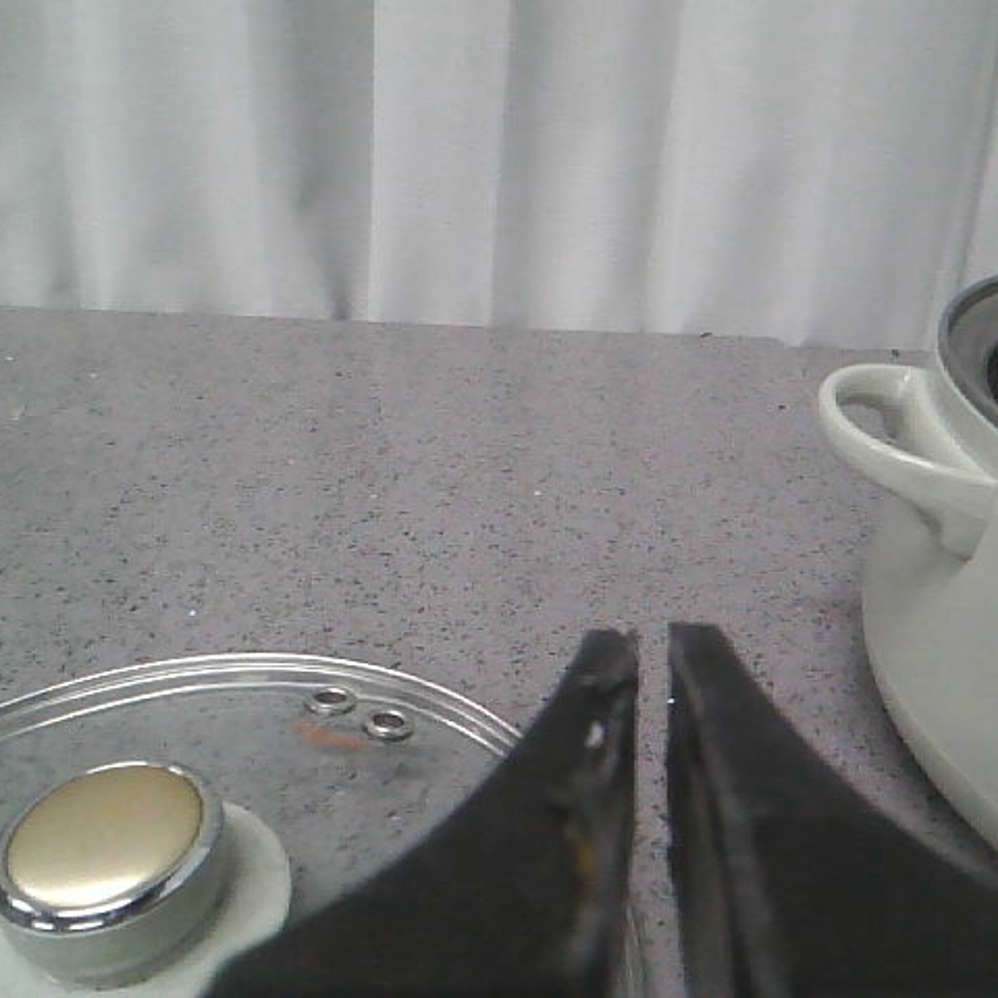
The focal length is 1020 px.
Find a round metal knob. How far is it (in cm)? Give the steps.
Position in the image: (107, 872)
Edge pixels: (42, 798), (185, 941)
Size in pixels = sqrt((185 - 42)^2 + (941 - 798)^2) = 202 px
Physical size: about 4.5 cm
Depth = focal length * physical size / size in pixels = 1020 * 4.5 / 202 = 22.7 cm
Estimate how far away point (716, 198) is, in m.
0.633
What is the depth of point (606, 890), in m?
0.063
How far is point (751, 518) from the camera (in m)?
0.481
